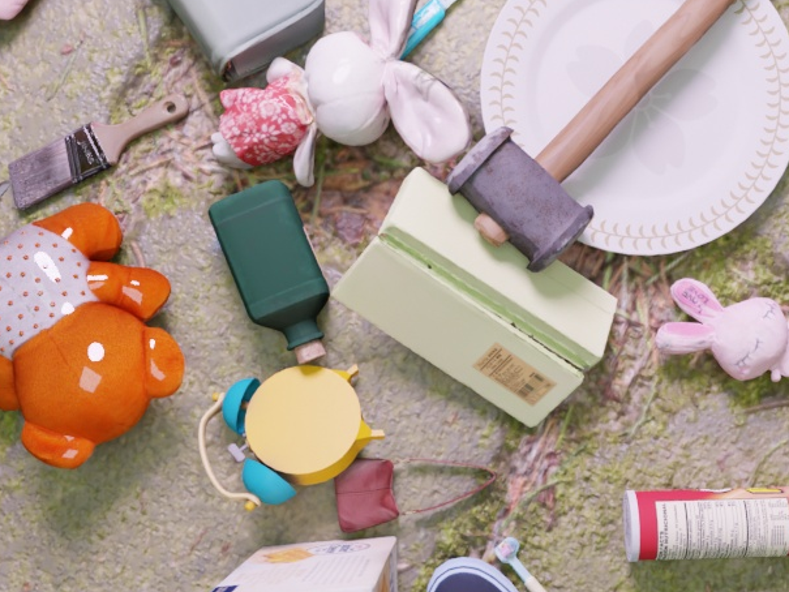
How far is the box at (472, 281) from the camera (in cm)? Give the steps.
Opposite edges: (382, 220), (598, 362)
True size across the line of sight ≈ 18.7 cm
Apparent size = √((598 − 382)² + (362 − 220)²) = 258 px
Focal length ≈ 1200 px
Depth = focal length × true size ÷ apparent size = 1200 × 18.7 ÷ 258 = 87.0 cm
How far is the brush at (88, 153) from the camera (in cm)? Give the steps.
Opposite edges: (11, 189), (188, 101)
True size across the line of sight ≈ 15.2 cm
Apparent size = √((188 − 11)² + (189 − 101)²) = 198 px
Depth = focal length × true size ÷ apparent size = 1200 × 15.2 ÷ 198 = 92.1 cm
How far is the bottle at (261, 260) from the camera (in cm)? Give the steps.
Opposite edges: (243, 190), (313, 363)
True size across the line of sight ≈ 13.8 cm
Apparent size = √((313 − 243)² + (363 − 190)²) = 187 px
Depth = focal length × true size ÷ apparent size = 1200 × 13.8 ÷ 187 = 88.6 cm
